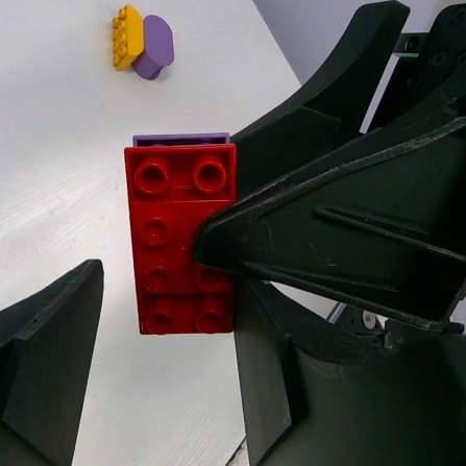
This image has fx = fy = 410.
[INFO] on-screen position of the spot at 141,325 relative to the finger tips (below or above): Below.
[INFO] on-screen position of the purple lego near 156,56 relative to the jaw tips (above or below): Above.
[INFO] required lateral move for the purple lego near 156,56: Left.
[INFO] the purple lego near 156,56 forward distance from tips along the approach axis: 13.1 in.
